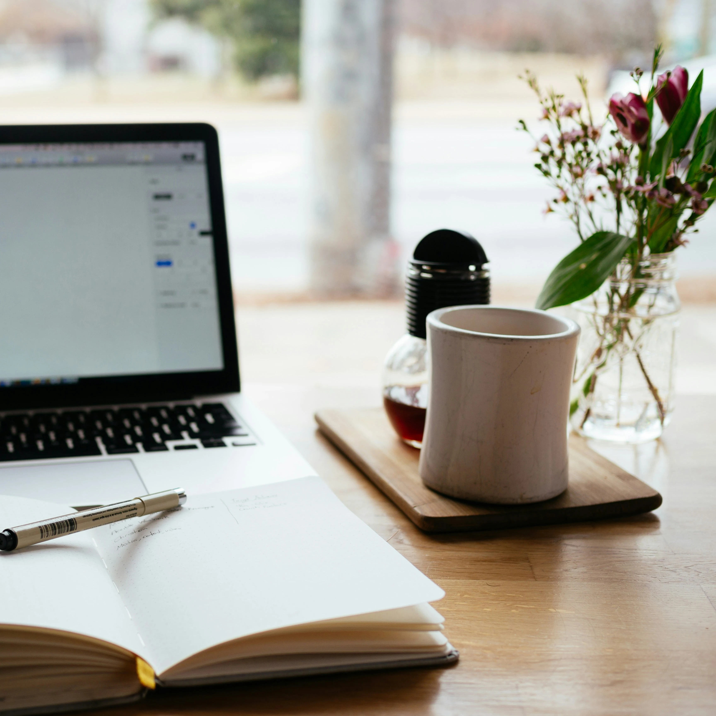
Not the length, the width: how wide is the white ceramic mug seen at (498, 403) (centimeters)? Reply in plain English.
My estimate is 7.5 centimeters.
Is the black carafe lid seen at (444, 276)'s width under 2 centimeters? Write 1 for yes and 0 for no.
0
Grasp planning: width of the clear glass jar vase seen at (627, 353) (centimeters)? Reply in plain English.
My estimate is 6.2 centimeters.
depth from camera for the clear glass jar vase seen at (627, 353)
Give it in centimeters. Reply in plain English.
Approximately 76.6 centimeters.
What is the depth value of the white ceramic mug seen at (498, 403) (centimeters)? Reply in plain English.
About 63.9 centimeters.
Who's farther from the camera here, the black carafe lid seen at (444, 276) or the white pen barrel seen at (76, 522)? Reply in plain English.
The black carafe lid is the farther one.
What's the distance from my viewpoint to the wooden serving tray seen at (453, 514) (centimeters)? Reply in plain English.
Approximately 65.0 centimeters.
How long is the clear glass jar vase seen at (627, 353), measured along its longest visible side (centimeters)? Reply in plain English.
I make the clear glass jar vase seen at (627, 353) about 11.7 centimeters.
